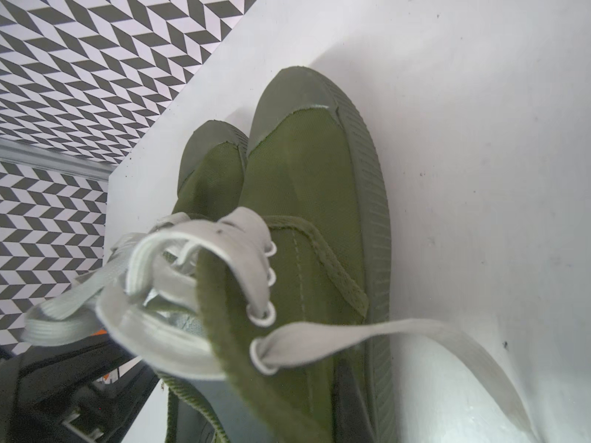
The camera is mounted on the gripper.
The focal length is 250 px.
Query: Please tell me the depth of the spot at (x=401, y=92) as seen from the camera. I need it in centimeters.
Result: 14.0
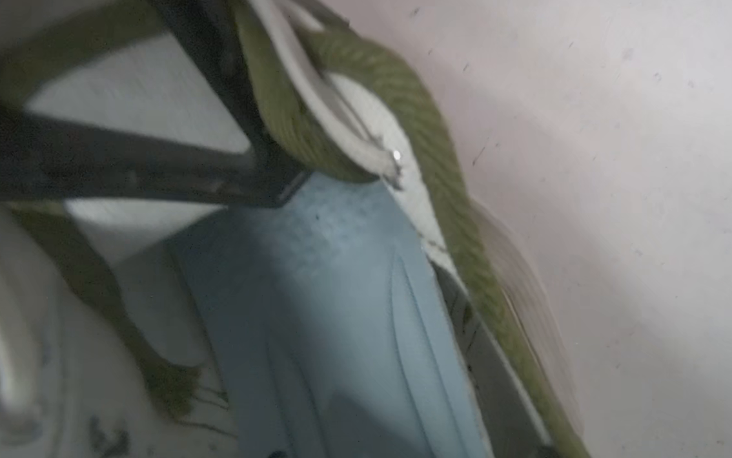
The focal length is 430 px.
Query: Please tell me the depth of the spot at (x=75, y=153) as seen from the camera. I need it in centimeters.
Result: 6.8
